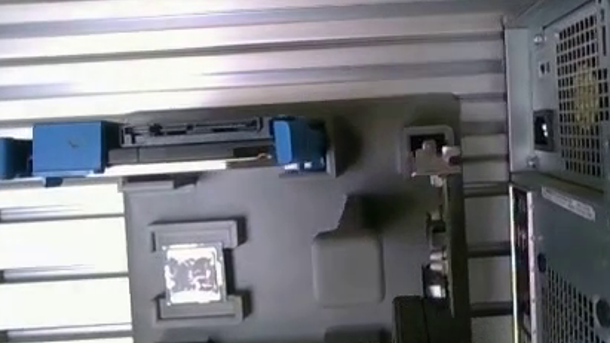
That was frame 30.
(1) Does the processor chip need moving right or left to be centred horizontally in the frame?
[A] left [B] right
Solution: B
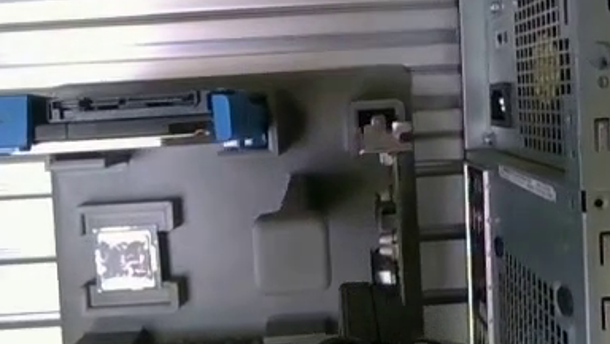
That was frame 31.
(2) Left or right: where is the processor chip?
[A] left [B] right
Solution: A
